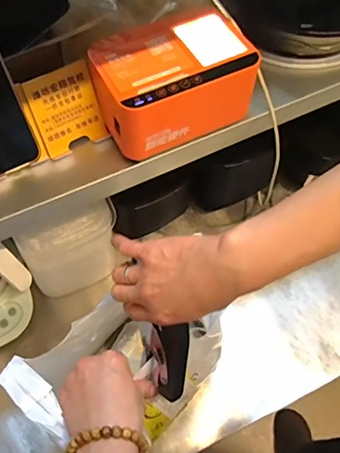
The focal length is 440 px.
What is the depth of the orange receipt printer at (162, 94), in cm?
51.3
